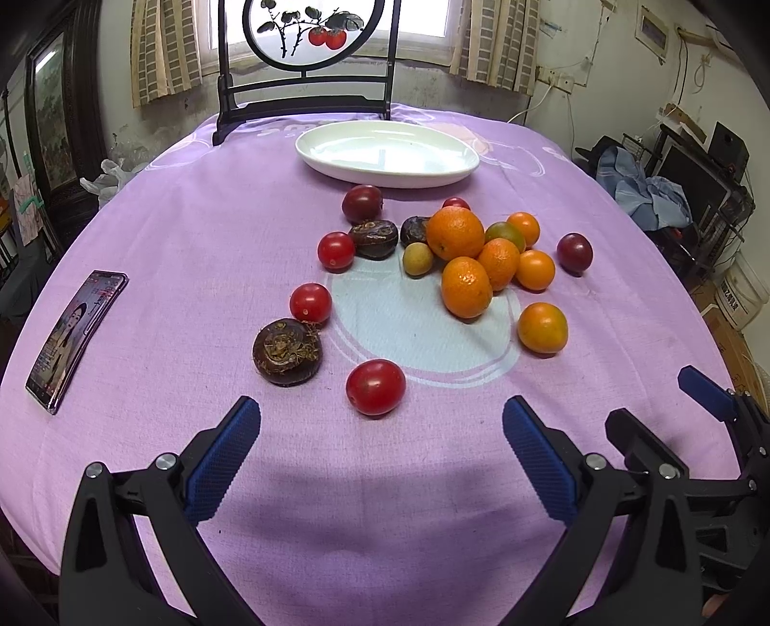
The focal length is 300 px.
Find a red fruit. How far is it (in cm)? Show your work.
Position in the image: (335, 248)
Opposite edges: (336, 231), (336, 269)
Apparent size = 269 - 231 = 38 px
True size ≈ 3.0 cm
Distance from the camera = focal length × true size / apparent size = 300 × 3.0 / 38 = 23.7 cm
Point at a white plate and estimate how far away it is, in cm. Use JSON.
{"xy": [380, 153], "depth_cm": 39.9}
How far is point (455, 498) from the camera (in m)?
0.134
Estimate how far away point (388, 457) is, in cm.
14.9
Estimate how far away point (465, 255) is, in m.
0.213
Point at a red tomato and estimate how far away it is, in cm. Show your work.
Position in the image: (375, 387)
Opposite edges: (350, 402), (402, 371)
Apparent size = √((402 - 350)² + (402 - 371)²) = 61 px
True size ≈ 3.2 cm
Distance from the camera = focal length × true size / apparent size = 300 × 3.2 / 61 = 15.7 cm
